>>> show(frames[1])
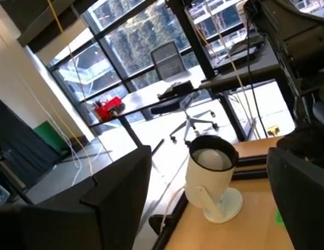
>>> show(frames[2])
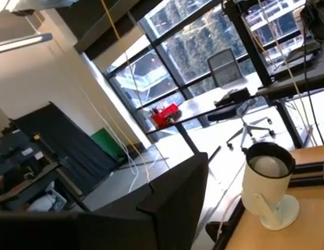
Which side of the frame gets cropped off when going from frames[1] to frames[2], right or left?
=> Right
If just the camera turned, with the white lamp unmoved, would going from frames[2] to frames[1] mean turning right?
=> Yes
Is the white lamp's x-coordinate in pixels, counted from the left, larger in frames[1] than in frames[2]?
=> No
